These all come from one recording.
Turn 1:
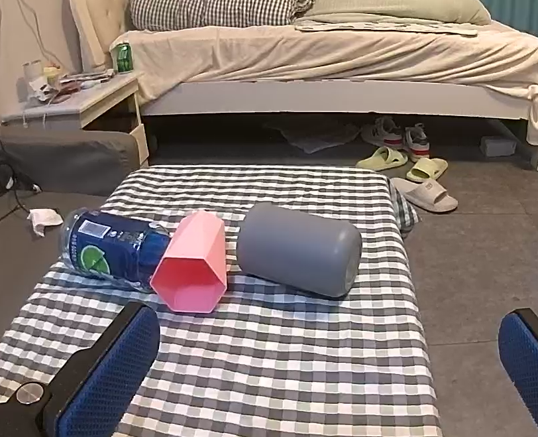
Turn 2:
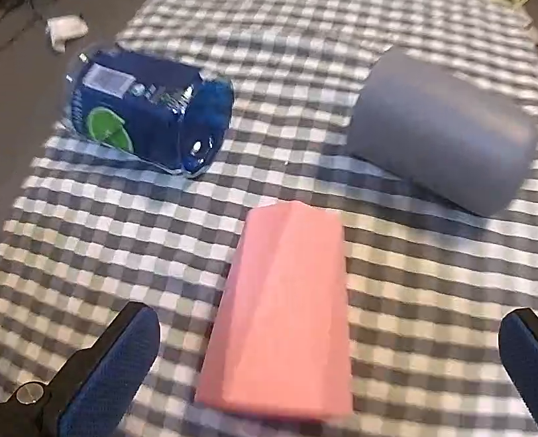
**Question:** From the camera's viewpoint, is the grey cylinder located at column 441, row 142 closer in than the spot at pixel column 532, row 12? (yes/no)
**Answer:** Yes

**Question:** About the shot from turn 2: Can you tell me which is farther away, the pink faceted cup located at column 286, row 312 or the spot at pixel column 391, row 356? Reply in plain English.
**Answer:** I'd go with the spot at pixel column 391, row 356.

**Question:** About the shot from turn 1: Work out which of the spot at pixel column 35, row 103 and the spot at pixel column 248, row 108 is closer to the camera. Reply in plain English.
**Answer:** The spot at pixel column 35, row 103 is closer to the camera.

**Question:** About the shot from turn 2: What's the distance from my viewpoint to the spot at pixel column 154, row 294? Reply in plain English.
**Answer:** Approximately 0.2 m.

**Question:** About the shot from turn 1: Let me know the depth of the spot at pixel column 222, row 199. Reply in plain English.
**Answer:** I'd estimate 0.5 m.

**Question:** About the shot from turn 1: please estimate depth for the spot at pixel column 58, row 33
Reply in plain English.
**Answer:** Roughly 1.5 m from the viewpoint.

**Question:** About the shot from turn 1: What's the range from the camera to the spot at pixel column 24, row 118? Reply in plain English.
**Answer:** It's about 1.2 m away.

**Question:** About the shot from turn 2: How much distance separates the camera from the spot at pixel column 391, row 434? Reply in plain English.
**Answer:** Roughly 0.2 m from the viewpoint.

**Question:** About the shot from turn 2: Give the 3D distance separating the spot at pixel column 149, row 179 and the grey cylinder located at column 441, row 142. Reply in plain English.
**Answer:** It's about 0.2 m.

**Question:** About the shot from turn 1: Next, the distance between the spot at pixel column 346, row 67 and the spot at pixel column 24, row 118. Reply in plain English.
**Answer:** roughly 1.2 m

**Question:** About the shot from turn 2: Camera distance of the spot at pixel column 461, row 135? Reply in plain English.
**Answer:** I'd estimate 0.2 m.

